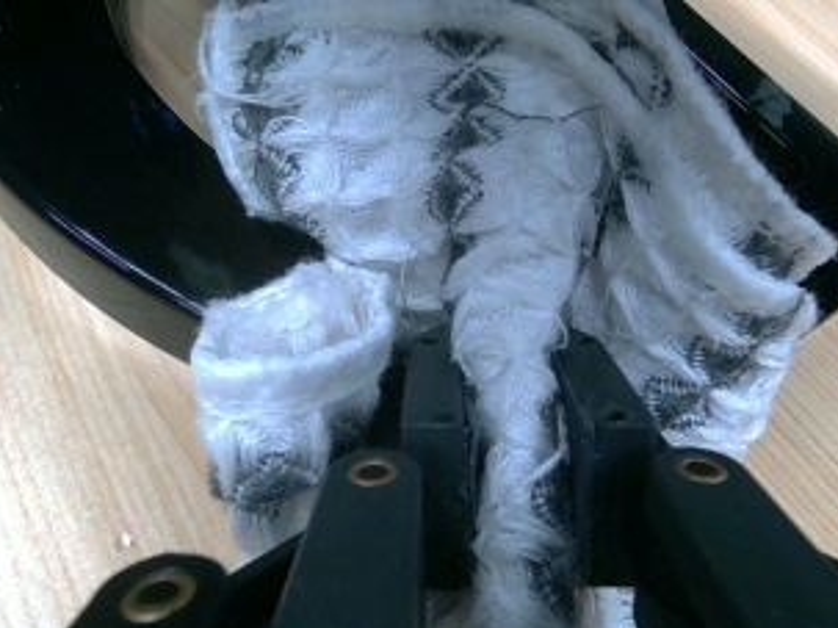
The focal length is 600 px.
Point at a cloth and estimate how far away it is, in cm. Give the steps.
Position in the image: (493, 142)
Edges: (203, 330), (806, 330)
Apparent size = 806 - 203 = 603 px
Actual size ≈ 8.7 cm
Distance from the camera = focal length · actual size / apparent size = 600 · 8.7 / 603 = 8.7 cm
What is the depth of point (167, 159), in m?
0.091
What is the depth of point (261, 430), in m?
0.076
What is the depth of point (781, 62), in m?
0.250
